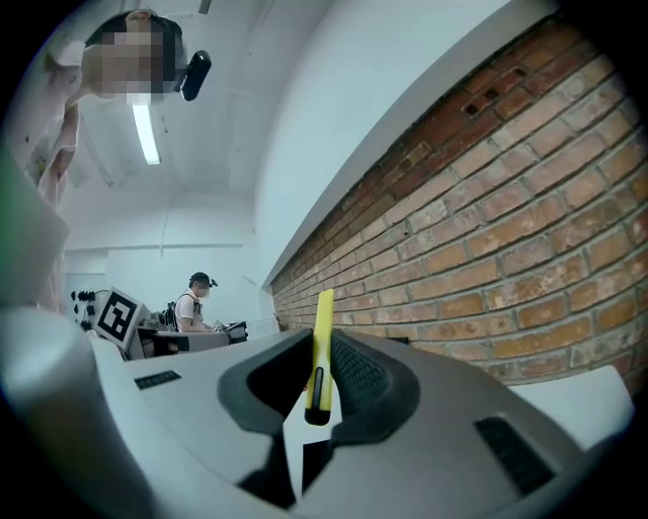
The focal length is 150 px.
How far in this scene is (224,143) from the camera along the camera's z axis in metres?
1.526

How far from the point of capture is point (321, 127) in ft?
1.681

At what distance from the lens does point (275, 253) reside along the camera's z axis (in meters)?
1.142

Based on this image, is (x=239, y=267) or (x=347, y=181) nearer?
(x=347, y=181)

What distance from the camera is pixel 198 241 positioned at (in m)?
1.892

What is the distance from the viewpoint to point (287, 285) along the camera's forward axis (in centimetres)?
141.0

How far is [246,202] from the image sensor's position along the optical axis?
2488mm

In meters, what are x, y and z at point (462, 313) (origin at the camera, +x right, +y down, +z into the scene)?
(0.320, 0.133, 0.272)

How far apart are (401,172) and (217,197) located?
291.7cm

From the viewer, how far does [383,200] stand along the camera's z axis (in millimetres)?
468

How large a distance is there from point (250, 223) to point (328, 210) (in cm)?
219.1

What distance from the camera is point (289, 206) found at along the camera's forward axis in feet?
2.793

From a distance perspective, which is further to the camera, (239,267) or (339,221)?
(239,267)

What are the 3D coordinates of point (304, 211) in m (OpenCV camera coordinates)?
(-0.095, -0.206, 0.667)

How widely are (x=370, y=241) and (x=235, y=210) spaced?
2.590m

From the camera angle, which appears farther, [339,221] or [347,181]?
[339,221]

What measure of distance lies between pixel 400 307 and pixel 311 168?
0.628 meters
